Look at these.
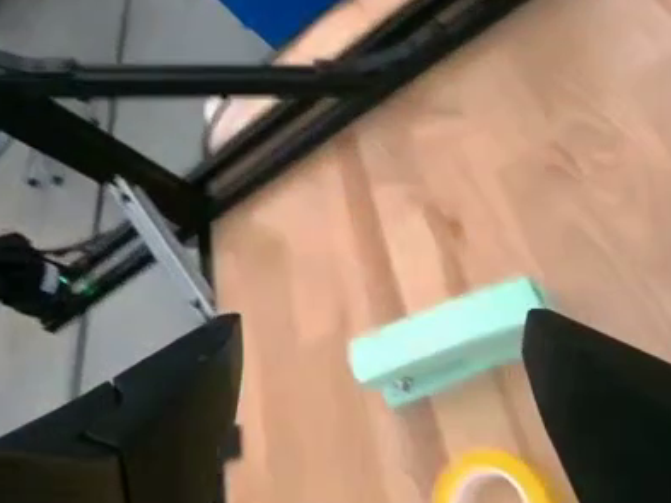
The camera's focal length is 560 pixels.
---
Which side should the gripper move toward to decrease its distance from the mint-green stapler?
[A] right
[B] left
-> A
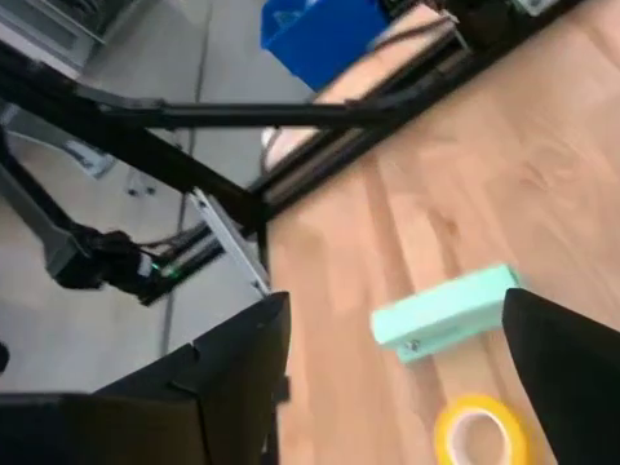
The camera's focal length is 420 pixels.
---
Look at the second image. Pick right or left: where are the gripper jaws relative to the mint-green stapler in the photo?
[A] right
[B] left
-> B
